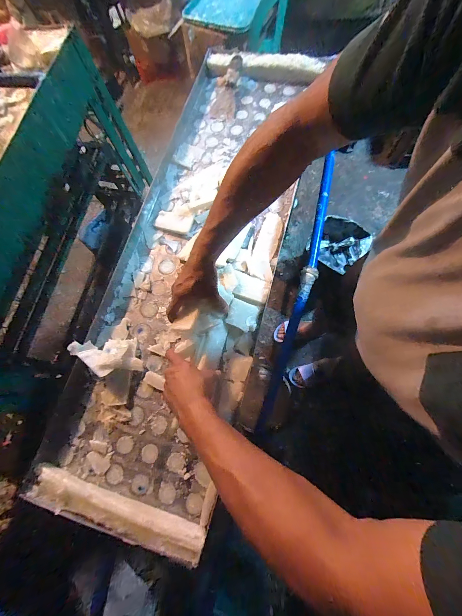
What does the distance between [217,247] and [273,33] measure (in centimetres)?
150.5

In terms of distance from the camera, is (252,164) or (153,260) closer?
(252,164)

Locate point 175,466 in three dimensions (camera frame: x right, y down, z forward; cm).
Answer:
(-11.0, 31.3, 50.1)

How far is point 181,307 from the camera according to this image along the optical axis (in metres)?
0.516

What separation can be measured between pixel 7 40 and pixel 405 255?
49.42 inches

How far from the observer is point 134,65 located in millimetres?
2035

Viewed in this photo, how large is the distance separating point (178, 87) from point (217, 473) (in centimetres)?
256.7

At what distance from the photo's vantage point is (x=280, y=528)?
0.806ft

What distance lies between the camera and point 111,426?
52.1 centimetres

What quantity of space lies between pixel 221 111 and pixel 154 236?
1.482 ft

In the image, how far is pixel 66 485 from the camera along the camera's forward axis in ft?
1.527

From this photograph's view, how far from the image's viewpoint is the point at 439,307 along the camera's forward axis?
222 millimetres

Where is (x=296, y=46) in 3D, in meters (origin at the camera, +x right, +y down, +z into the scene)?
(0.352, -1.394, 1.347)

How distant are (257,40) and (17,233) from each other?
4.808 ft

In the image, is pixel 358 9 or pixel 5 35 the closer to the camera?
pixel 5 35

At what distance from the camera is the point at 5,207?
85.2cm

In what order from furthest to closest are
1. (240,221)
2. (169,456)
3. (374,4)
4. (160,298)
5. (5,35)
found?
(374,4) → (5,35) → (160,298) → (169,456) → (240,221)

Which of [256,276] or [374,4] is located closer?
[256,276]

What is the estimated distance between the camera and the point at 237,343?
0.552 metres

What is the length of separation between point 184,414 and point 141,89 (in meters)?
2.412

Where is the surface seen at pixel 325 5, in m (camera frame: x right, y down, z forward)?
(0.448, -1.427, 1.192)

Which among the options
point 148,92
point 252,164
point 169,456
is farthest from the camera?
point 148,92

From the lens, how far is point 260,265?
1.976 feet
